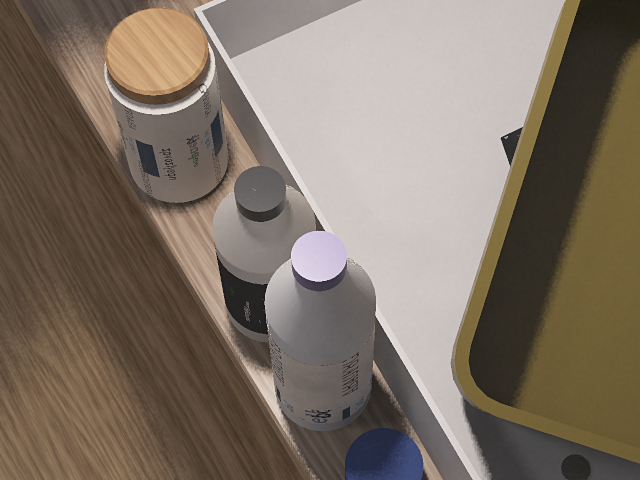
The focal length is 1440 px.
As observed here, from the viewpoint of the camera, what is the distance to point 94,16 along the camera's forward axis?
107.7 cm

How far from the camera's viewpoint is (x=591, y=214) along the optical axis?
90.7 cm

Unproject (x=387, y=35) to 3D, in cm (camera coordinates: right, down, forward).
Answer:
(5.0, -15.1, 106.3)

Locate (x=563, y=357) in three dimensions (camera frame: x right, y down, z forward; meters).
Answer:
(0.152, 0.073, 0.899)

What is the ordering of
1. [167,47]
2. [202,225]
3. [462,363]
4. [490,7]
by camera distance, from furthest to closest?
1. [490,7]
2. [202,225]
3. [167,47]
4. [462,363]

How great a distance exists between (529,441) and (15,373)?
2.814ft

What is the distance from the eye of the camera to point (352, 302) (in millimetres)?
797

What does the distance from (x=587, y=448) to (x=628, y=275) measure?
0.380 ft

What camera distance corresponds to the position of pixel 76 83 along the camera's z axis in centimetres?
105.2

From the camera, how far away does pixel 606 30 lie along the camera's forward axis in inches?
36.16

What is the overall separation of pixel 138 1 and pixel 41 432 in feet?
2.220

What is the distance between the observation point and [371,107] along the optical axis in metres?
1.036

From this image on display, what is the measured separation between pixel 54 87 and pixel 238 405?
48.5 centimetres

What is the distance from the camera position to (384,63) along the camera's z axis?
1052 mm

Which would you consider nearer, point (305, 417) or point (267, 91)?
point (305, 417)

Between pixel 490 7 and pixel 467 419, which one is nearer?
pixel 467 419

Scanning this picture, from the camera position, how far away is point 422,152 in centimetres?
101.9

